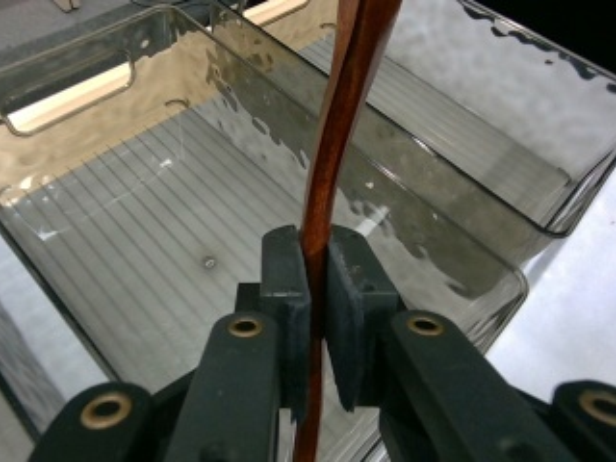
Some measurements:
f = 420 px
From where this photo was taken, how far away is the spot at column 91, row 216 in centimetres? -> 24.9
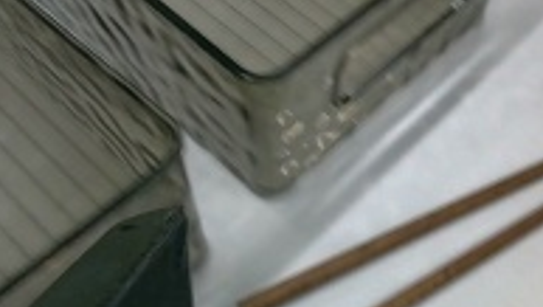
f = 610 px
From where this photo was taken, how far away is the spot at column 226, row 198 in centimetres? -> 24.8
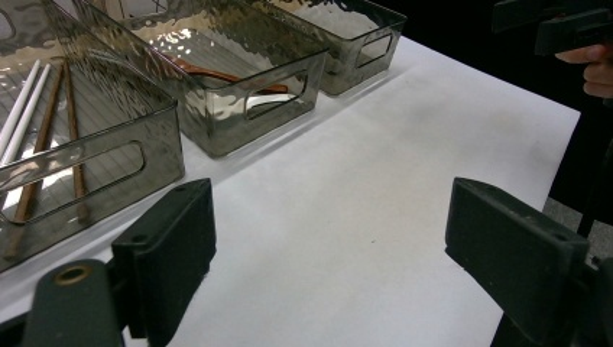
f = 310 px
From where this photo was taken, how far away is the spot at column 473, row 297 in centimetres? -> 24.0
